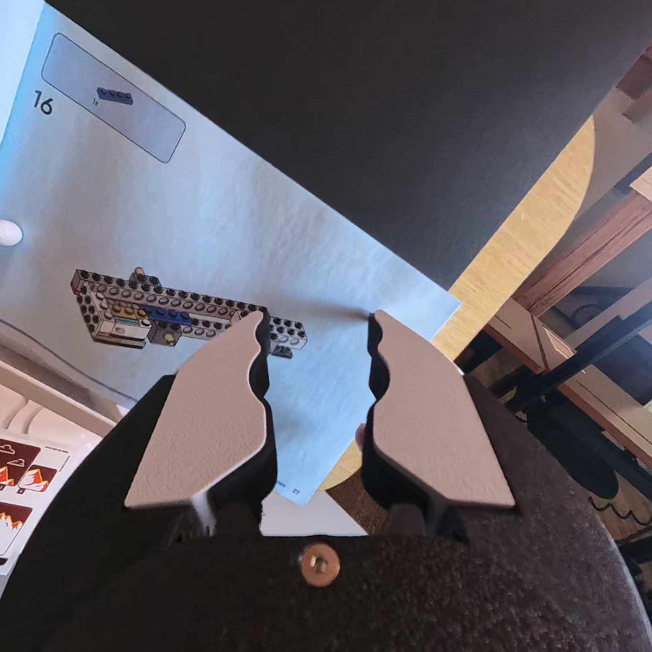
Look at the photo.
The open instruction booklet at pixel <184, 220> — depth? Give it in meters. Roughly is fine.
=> 0.13m
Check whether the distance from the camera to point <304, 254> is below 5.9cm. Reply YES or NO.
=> NO
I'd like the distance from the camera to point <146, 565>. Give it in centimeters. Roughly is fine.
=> 5cm
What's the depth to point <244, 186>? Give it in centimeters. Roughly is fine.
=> 13cm
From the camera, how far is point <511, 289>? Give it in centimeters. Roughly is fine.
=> 13cm
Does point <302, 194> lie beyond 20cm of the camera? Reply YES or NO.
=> NO
